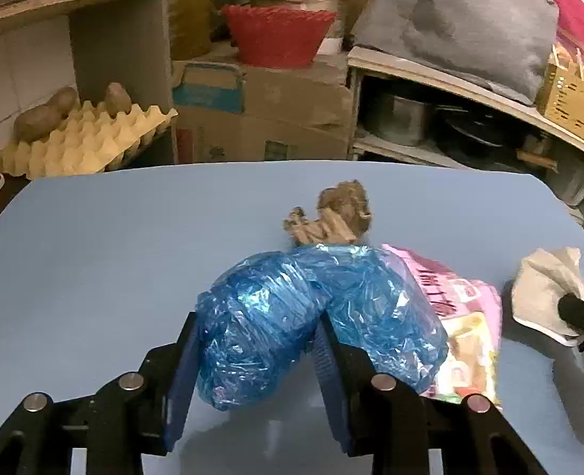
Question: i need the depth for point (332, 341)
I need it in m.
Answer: 0.094 m

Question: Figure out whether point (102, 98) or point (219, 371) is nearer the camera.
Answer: point (219, 371)

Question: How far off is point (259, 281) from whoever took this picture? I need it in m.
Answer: 0.111 m

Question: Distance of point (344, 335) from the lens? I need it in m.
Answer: 0.110 m

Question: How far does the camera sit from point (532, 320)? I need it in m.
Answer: 0.171 m

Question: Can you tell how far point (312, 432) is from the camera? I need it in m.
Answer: 0.152 m

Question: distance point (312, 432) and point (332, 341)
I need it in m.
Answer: 0.092 m

